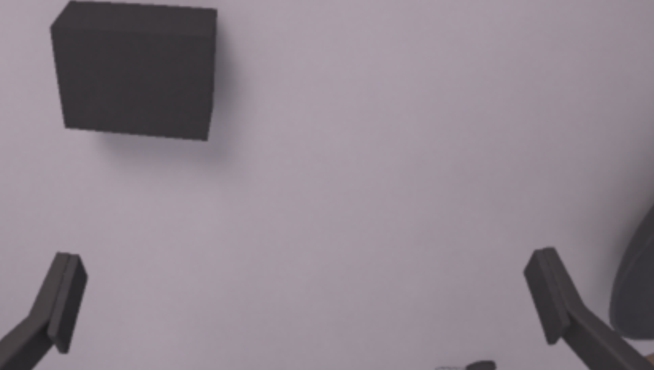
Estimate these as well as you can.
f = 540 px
Q: Hey, which is nearer the camera, the block @ (x=135, y=69) or the surface at (x=384, y=86)?
A: the block @ (x=135, y=69)
Q: hey which is further back, the surface at (x=316, y=308) or the surface at (x=272, y=72)
A: the surface at (x=316, y=308)
Q: Which is the closer of the two, the surface at (x=572, y=366) or the surface at (x=534, y=146)?
A: the surface at (x=534, y=146)
Q: Distance from the block @ (x=135, y=69) to the surface at (x=272, y=72)? Round it.
A: 5 centimeters
Q: How far is the surface at (x=384, y=343) from me, looking through this camera? Round it.
A: 33 centimeters
Q: How far from the camera would you say the surface at (x=492, y=62) is? Round it.
A: 19 centimeters
